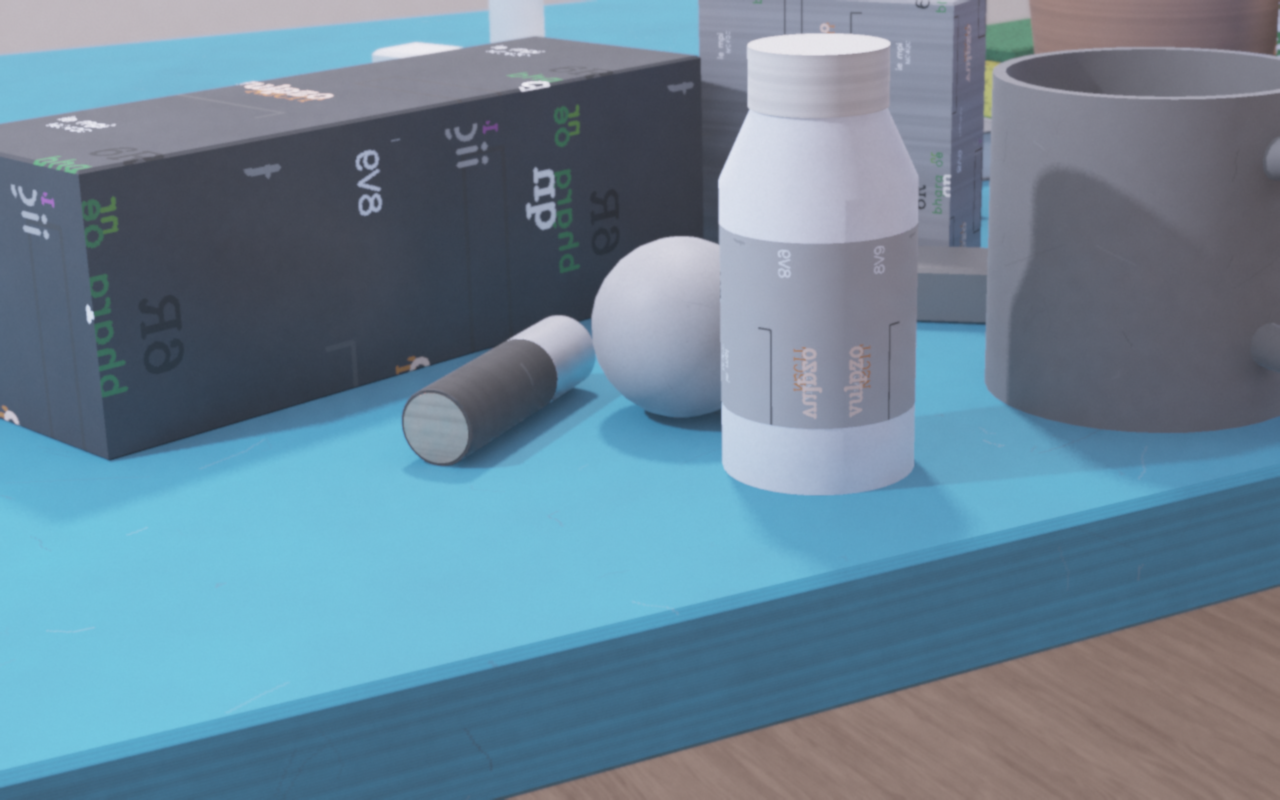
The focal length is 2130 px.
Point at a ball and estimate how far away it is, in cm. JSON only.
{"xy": [663, 327], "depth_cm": 48.6}
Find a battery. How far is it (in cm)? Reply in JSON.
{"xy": [497, 390], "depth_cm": 48.7}
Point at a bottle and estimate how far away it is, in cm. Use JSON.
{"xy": [818, 273], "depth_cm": 44.2}
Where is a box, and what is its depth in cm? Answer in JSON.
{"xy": [325, 229], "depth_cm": 52.1}
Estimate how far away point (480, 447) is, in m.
0.485
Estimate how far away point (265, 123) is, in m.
0.518
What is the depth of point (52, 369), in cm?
49.7
